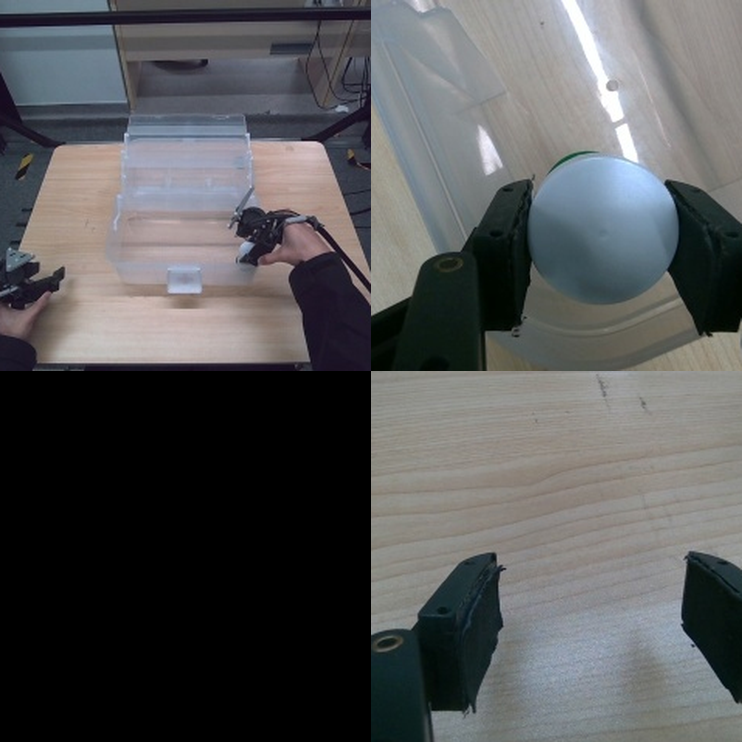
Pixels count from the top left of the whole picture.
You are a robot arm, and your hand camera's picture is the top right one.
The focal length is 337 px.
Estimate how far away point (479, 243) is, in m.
0.07
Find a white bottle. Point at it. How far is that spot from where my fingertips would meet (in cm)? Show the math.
Where the fingertips would meet: at (594, 204), depth ≈ 11.2 cm
White bottle: at (602, 232), depth ≈ 7.9 cm
Forward = object depth - fingertip depth = 7.9 - 11.2 = -3.3 cm
Right of the fingertips ≈ -0.1 cm
Down from the fingertips ≈ 0.5 cm
Straight-line distance = √(forward² + right² + down²) = √((-3.3)² + (-0.1)² + 0.5²) = 3.3 cm
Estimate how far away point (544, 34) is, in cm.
17.3
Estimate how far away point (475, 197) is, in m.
0.18
